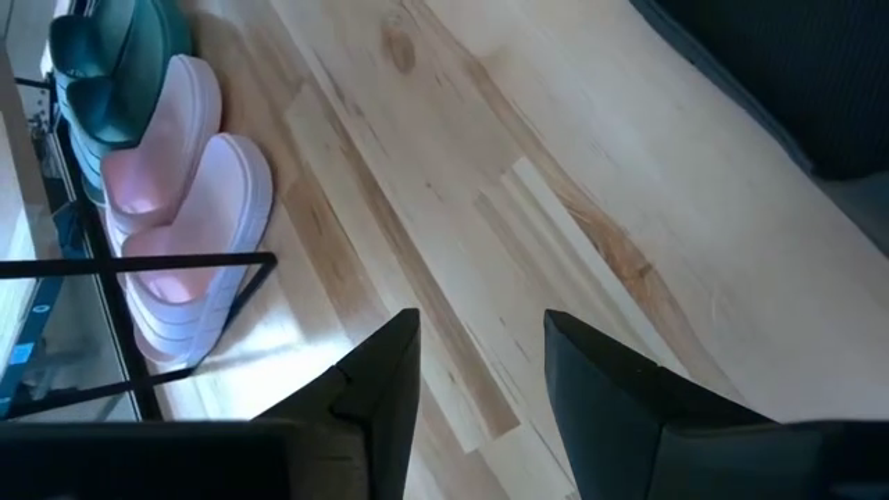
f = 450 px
To center on the pink slides at pixel <182, 236>, the arm must translate left.
The gripper's remaining advance to be level with the pink slides at pixel <182, 236> is 11.1 inches.
